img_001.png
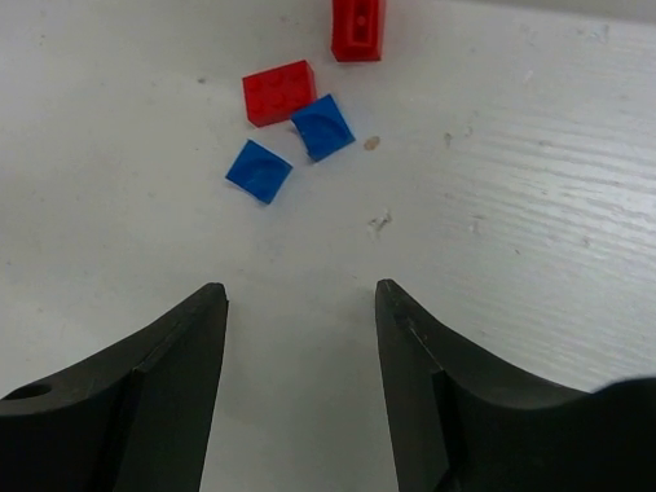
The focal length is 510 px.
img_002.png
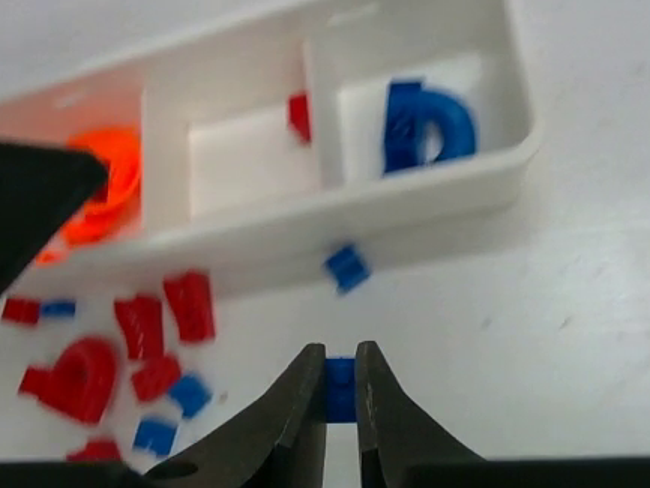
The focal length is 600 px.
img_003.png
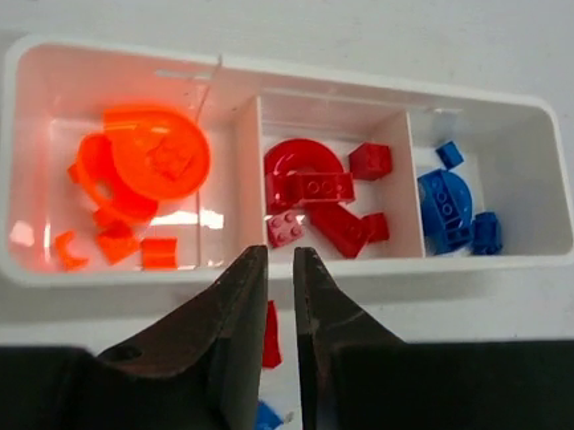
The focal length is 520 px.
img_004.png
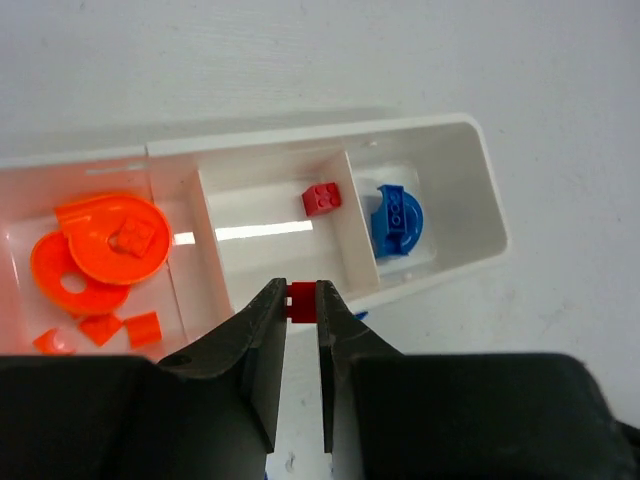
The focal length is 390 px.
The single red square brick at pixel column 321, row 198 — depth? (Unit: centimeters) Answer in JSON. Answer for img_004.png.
{"value_cm": 24.2}
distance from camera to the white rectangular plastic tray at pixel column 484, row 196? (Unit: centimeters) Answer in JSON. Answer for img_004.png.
{"value_cm": 25.4}
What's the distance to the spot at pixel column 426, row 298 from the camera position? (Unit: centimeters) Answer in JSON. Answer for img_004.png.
{"value_cm": 29.2}
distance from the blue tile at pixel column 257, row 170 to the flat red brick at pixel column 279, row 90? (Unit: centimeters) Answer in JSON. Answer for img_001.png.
{"value_cm": 2.8}
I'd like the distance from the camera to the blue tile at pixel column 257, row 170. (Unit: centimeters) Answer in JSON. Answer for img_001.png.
{"value_cm": 17.2}
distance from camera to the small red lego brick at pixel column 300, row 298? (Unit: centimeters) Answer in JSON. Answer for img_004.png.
{"value_cm": 14.9}
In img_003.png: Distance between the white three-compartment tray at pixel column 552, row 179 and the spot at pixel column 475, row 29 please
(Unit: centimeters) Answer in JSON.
{"value_cm": 14.3}
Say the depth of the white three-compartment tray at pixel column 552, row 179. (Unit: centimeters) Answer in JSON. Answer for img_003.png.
{"value_cm": 29.1}
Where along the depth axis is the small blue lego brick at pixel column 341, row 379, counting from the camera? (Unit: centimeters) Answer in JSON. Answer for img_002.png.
{"value_cm": 13.4}
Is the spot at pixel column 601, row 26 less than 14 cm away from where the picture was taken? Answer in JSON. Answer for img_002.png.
{"value": false}
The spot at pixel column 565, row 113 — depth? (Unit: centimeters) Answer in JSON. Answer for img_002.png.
{"value_cm": 26.1}
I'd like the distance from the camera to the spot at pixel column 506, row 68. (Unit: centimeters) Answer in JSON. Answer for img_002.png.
{"value_cm": 27.1}
